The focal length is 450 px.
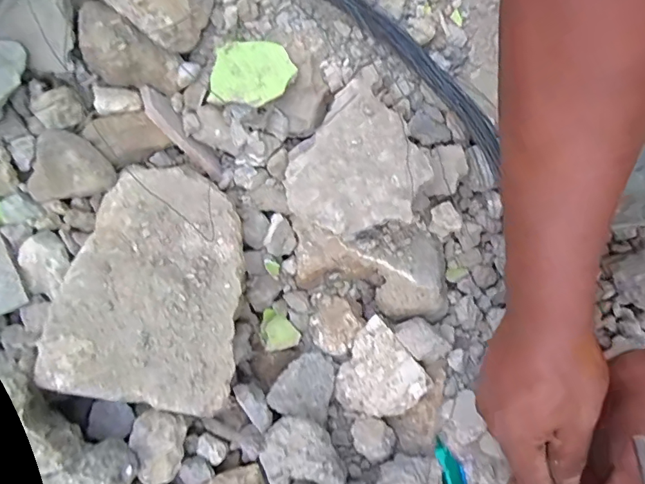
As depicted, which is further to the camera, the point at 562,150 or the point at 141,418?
the point at 141,418

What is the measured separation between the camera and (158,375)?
338 millimetres

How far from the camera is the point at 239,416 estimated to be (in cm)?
39.0

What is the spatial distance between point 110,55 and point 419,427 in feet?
1.376

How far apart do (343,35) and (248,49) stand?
96 mm

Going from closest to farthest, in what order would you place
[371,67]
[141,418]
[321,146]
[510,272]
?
[510,272], [141,418], [321,146], [371,67]

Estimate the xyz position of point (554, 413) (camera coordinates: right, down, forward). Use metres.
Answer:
(0.146, 0.108, 0.286)

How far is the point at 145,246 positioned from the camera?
365mm

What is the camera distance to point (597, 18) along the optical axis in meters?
0.213

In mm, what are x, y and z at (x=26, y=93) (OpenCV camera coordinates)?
(-253, -127, 388)

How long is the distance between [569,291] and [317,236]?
0.703ft

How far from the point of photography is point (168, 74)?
407mm

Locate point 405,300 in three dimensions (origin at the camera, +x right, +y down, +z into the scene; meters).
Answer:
(0.078, 0.056, 0.430)

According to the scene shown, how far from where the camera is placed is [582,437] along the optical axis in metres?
0.292

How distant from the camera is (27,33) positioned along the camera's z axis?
0.362 m

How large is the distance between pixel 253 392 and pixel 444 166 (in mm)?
268

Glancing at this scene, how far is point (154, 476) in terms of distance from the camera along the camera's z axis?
0.348 meters

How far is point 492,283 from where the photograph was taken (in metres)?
0.453

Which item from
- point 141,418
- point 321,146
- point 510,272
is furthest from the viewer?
point 321,146

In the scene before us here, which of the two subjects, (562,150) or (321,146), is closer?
(562,150)

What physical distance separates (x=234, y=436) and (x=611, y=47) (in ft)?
1.208

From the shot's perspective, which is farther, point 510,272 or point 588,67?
point 510,272

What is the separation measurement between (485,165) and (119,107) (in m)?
0.342
